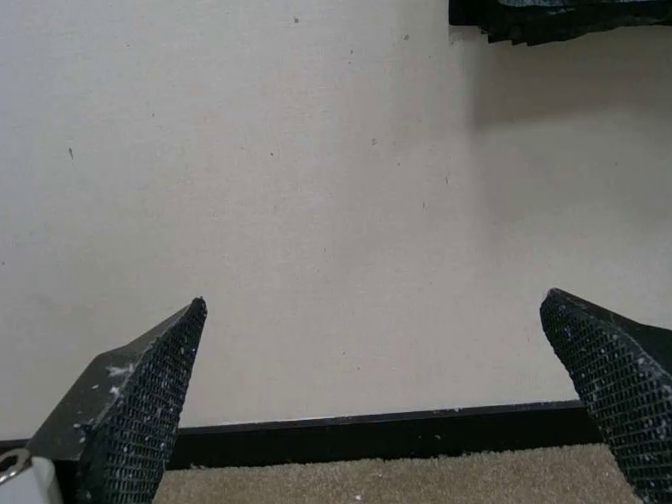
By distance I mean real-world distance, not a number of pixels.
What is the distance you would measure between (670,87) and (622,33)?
0.231 ft

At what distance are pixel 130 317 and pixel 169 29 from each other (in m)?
0.26

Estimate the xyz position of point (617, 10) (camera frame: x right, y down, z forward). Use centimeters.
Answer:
(22.2, -14.2, 32.9)

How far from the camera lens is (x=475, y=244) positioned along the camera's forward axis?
47.8 cm

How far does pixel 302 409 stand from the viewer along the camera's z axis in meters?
0.56

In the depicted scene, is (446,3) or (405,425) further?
(405,425)

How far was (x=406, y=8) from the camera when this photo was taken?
0.41m

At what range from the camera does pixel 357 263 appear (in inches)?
19.26

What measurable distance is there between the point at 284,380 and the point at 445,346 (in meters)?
0.21

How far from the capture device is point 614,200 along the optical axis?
459mm

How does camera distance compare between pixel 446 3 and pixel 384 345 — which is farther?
pixel 384 345

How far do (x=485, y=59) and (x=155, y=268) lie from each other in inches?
15.89

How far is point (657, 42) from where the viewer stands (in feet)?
1.34

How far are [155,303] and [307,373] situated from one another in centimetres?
19.9

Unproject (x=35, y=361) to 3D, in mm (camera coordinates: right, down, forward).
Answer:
(-394, 108, 543)

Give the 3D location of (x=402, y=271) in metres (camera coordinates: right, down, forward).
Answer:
(0.079, 0.018, 0.491)

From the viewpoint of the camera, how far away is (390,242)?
481 millimetres

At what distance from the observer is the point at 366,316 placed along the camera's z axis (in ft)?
1.68

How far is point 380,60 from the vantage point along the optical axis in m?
0.42

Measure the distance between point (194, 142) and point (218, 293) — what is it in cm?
13.6
